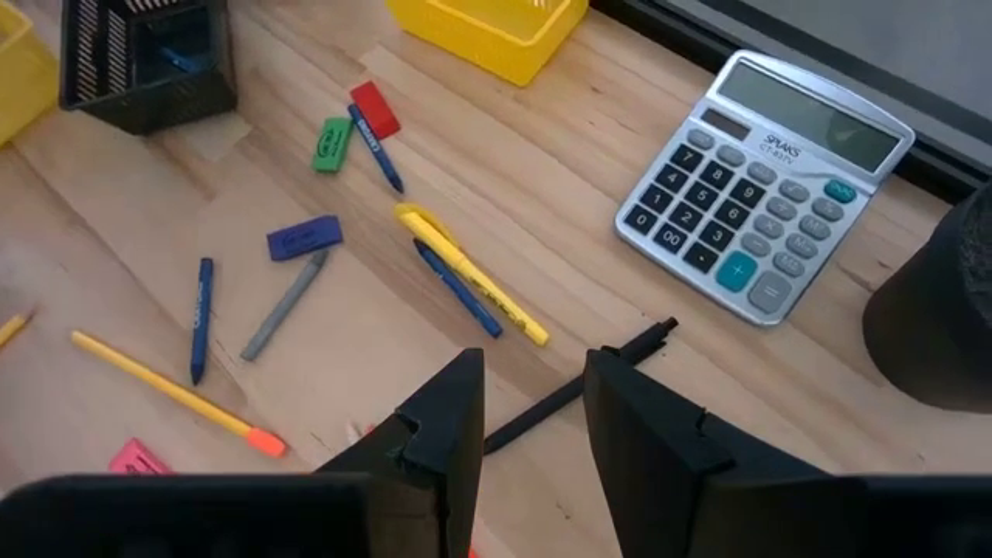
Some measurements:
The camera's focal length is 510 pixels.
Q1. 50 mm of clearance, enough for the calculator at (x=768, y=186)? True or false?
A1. False

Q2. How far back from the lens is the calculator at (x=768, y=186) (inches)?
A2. Approx. 12.3 in

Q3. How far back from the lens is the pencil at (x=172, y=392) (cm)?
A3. Approx. 31.8 cm

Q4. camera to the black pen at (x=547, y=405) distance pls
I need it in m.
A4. Approx. 0.295 m

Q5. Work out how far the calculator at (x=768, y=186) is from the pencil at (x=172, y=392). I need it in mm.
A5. Approx. 397 mm

